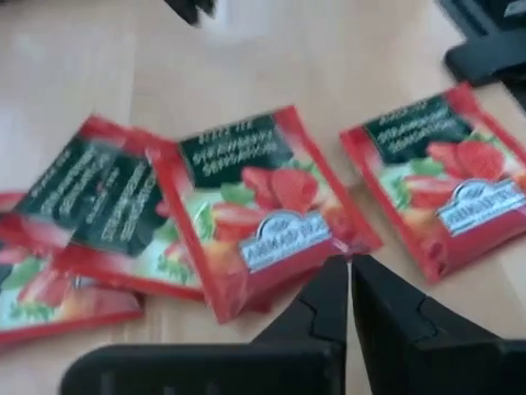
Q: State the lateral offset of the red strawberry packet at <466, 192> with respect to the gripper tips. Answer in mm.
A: 48 right
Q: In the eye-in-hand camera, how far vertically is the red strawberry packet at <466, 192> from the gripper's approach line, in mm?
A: 13 up
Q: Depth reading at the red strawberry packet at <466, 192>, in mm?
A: 134
